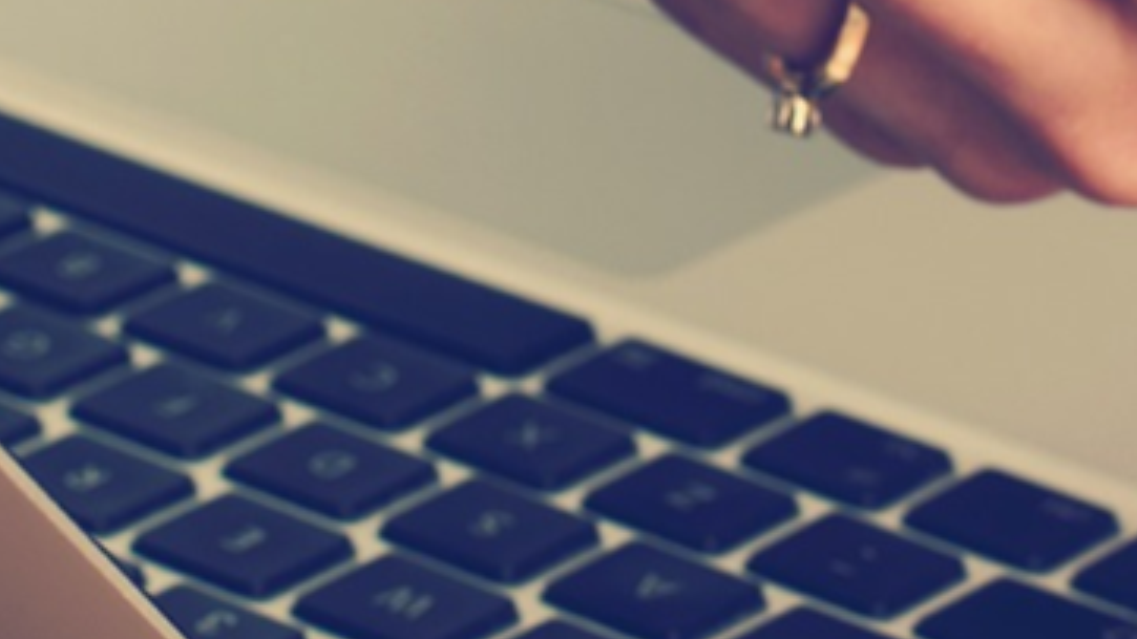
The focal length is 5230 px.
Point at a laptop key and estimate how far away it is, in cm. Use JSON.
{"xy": [222, 228], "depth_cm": 50.5}
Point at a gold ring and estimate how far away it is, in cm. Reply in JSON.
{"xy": [817, 73], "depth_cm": 50.7}
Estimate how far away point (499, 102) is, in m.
0.550
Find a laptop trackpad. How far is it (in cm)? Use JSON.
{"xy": [398, 73], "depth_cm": 55.6}
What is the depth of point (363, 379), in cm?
47.9
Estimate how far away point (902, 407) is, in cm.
48.5
